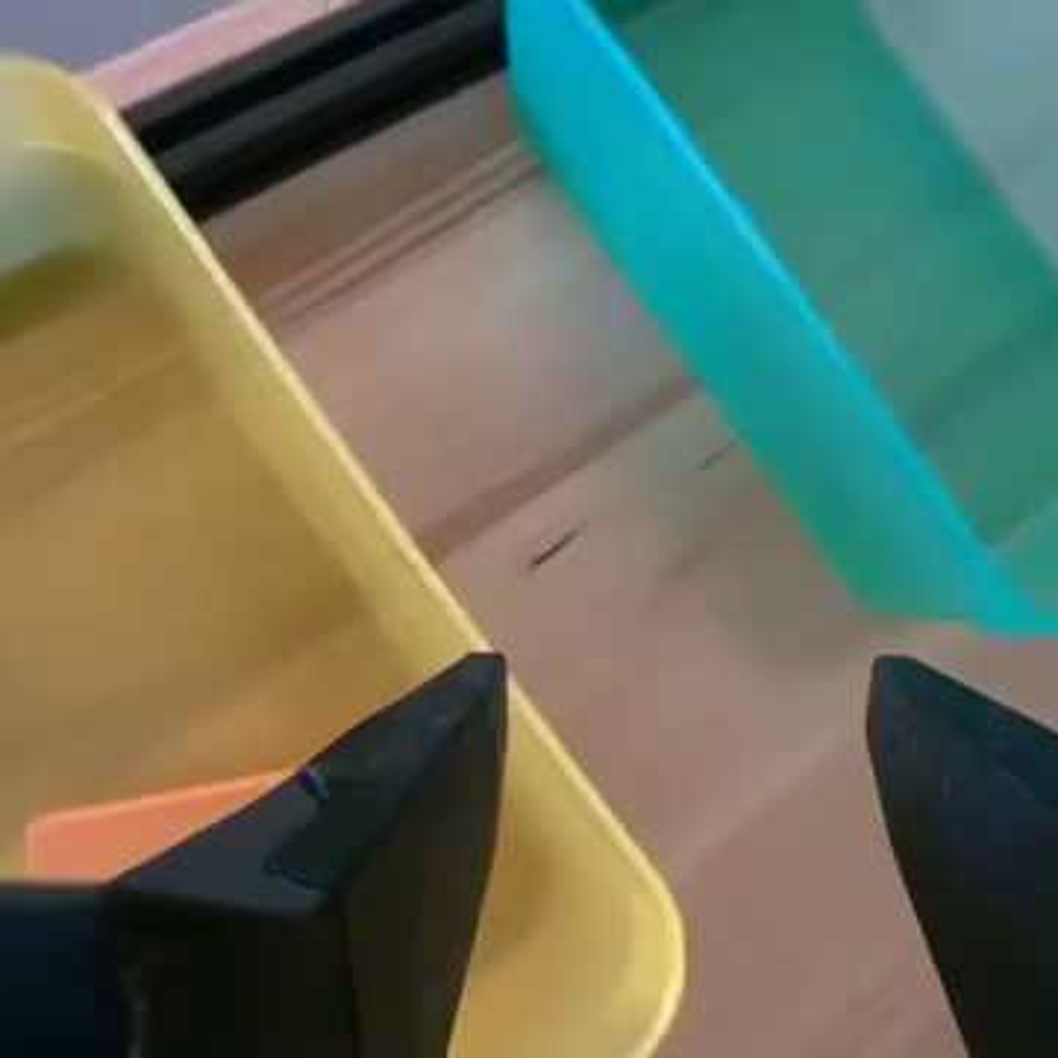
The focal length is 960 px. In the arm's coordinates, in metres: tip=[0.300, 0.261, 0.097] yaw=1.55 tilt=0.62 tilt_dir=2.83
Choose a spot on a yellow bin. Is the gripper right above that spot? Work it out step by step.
Yellow bin: pixel (60, 589)
Going straight down, the gripper lands at: (571, 736)
Offset right in the picture ≈ -0.107 m
Offset up in the picture ≈ 0.029 m
Picture right, in the arm's axes = (cos(yaw), sin(yaw)) = (cos(1.55), sin(1.55)) = (0.021, 1.000)
Picture up, in the arm's axes = (-sin(yaw), cos(yaw)) = (-1.000, 0.021)
Move = offset right × picture right + offset up × picture up = -0.107 × (0.021, 1.000) + 0.029 × (-1.000, 0.021) = (-0.031, -0.106) m
New position = tip + move = (0.300, 0.261) + (-0.031, -0.106) = (0.269, 0.155) m
Length of the move = √((-0.031)² + (-0.106)²) = 0.110 m
Lined up (within 0.02 m)? 0.110 ≥ 0.02, so no
